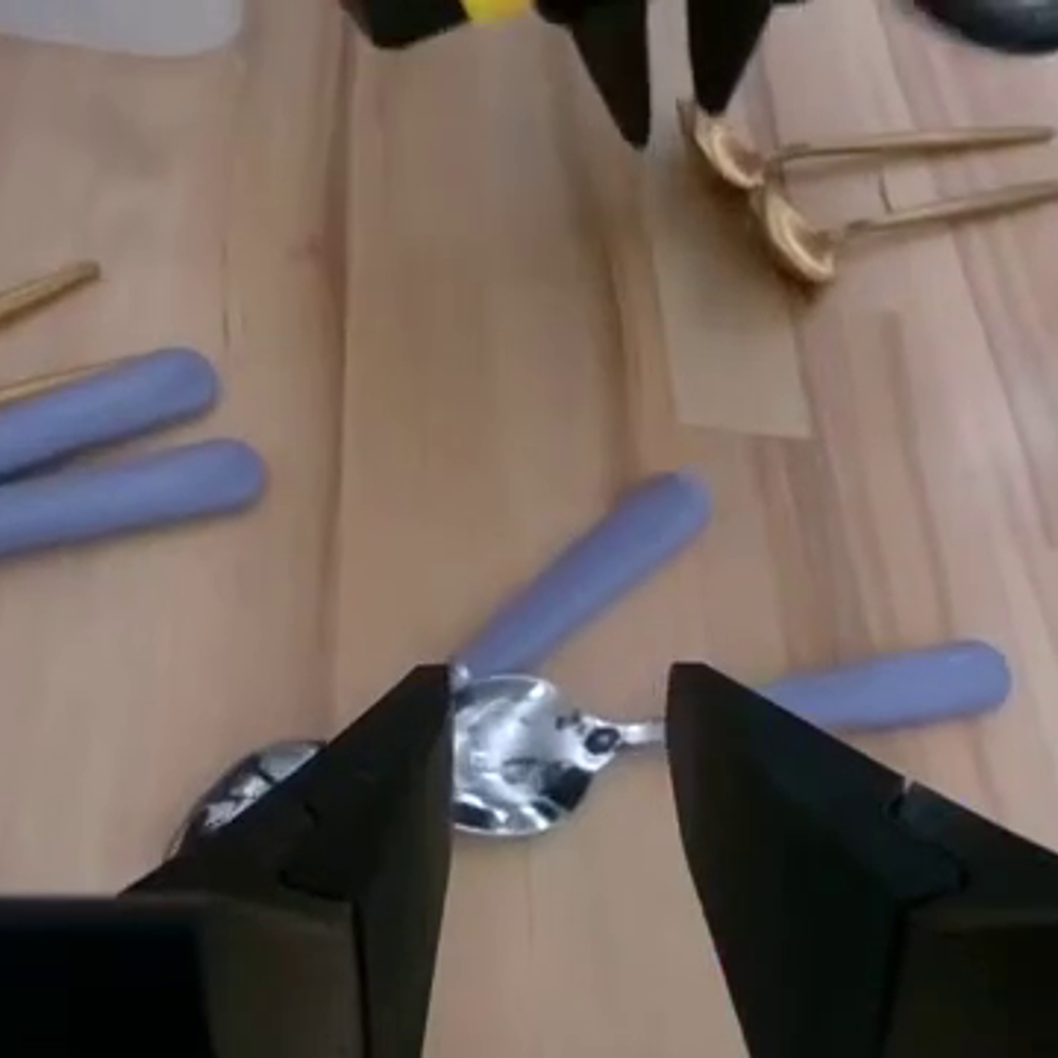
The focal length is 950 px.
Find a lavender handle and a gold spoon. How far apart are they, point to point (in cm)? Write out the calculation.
Lavender handle: at (650, 527), depth ~ 24.6 cm
Gold spoon: at (800, 245), depth ~ 29.1 cm
Offset in the image plane ~ 10.3 cm
Depth offset = 29.1 - 24.6 = 4.5 cm
Total distance = sqrt(offset in the image plane**2 + depth offset**2) = sqrt(10.3**2 + 4.5**2) = 11.2 cm
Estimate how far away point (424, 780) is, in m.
0.077
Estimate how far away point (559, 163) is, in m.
0.301
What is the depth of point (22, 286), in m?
0.242
